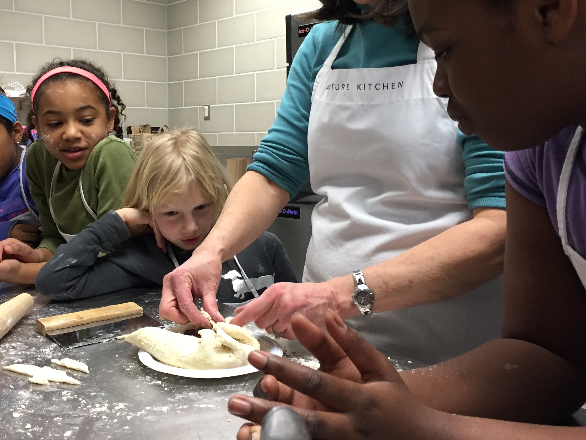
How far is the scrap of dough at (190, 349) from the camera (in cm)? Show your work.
Opposite edges: (127, 341), (258, 341)
True size ≈ 19.9 cm
Apparent size = 258 − 127 = 131 px
Focal length ≈ 560 px
Distance from the camera = focal length × true size ÷ apparent size = 560 × 19.9 ÷ 131 = 85.1 cm
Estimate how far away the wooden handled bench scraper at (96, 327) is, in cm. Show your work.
Opposite edges: (51, 339), (152, 317)
True size ≈ 18.9 cm
Apparent size = √((152 − 51)² + (339 − 317)²) = 103 px
Distance from the camera = focal length × true size ÷ apparent size = 560 × 18.9 ÷ 103 = 102.8 cm
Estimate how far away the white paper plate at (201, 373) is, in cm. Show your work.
Opposite edges: (143, 364), (282, 348)
True size ≈ 19.9 cm
Apparent size = √((282 − 143)² + (364 − 348)²) = 140 px
Distance from the camera = focal length × true size ÷ apparent size = 560 × 19.9 ÷ 140 = 79.6 cm
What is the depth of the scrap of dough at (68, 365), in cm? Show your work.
Opposite edges: (51, 360), (89, 370)
True size ≈ 5.9 cm
Apparent size = √((89 − 51)² + (370 − 360)²) = 39 px
Distance from the camera = focal length × true size ÷ apparent size = 560 × 5.9 ÷ 39 = 84.7 cm
